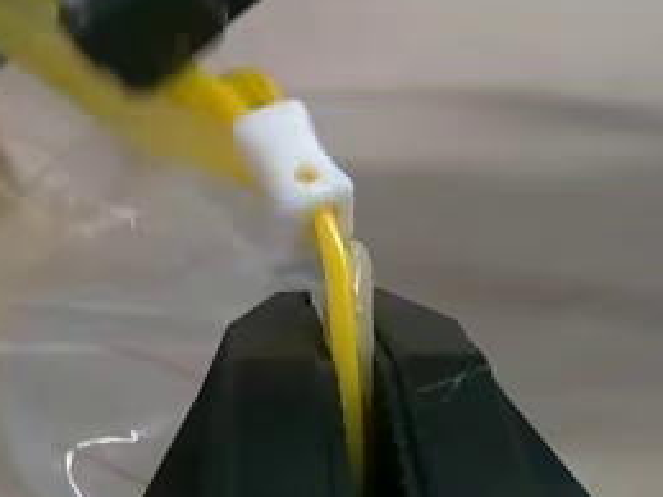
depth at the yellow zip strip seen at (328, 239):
87mm
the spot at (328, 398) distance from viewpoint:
74mm
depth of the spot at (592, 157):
216mm
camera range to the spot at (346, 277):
84mm
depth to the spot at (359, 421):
78mm
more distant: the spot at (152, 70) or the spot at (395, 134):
the spot at (395, 134)
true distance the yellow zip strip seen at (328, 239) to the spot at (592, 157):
141mm
